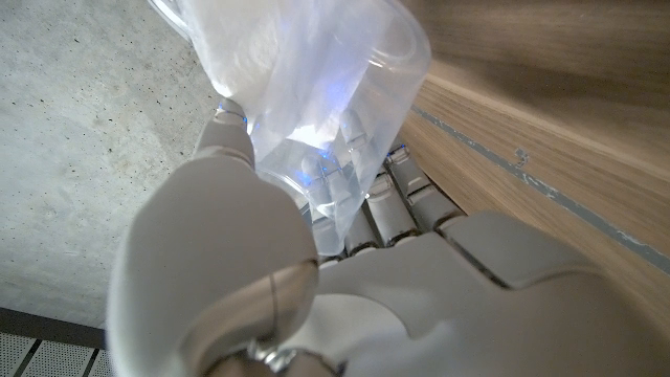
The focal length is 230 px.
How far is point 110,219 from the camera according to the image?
0.840 meters

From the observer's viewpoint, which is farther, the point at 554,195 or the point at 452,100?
the point at 452,100

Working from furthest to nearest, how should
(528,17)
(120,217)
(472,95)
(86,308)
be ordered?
(86,308), (120,217), (472,95), (528,17)

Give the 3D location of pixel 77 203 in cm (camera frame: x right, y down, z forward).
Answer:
(-84.4, 2.8, 78.1)

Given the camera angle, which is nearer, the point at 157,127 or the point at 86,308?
the point at 157,127

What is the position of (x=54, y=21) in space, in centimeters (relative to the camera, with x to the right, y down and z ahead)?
(-63.6, -36.8, 54.0)

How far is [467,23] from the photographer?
0.189 meters

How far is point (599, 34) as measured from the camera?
0.117m

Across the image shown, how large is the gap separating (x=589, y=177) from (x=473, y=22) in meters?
0.138

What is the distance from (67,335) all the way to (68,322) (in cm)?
5.4

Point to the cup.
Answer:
(326, 100)

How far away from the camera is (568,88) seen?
0.481ft

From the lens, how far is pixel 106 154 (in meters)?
0.722

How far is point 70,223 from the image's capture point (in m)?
0.811

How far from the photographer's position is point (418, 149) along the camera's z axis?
0.547 metres

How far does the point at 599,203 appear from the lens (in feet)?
0.589

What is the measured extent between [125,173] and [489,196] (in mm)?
1008

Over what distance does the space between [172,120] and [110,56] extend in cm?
18.6
